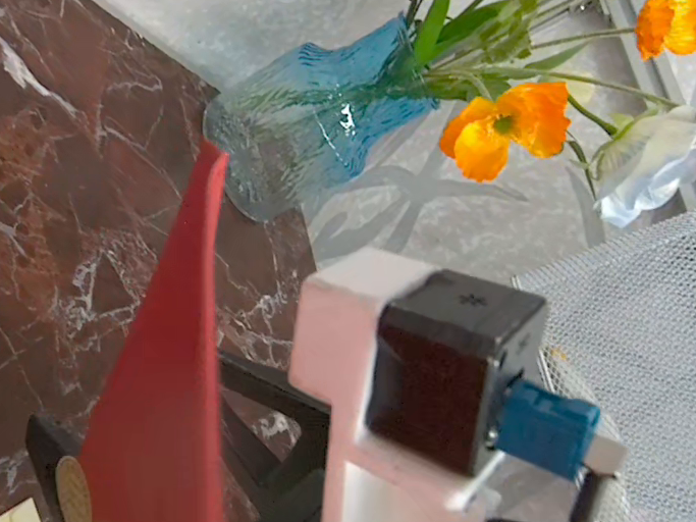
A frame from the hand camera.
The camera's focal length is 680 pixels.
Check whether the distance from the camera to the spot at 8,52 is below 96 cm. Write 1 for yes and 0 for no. 1
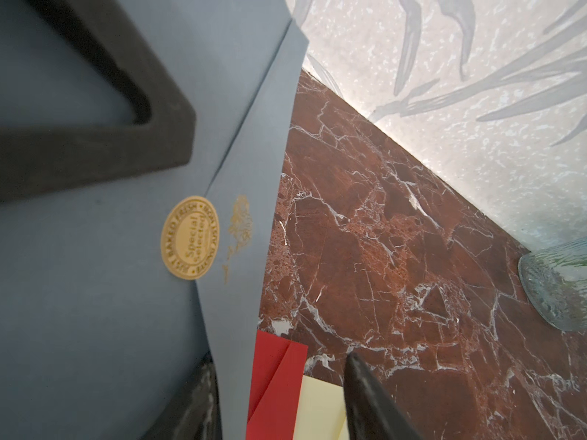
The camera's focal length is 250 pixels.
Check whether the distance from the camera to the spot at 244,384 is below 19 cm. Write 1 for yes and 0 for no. 1
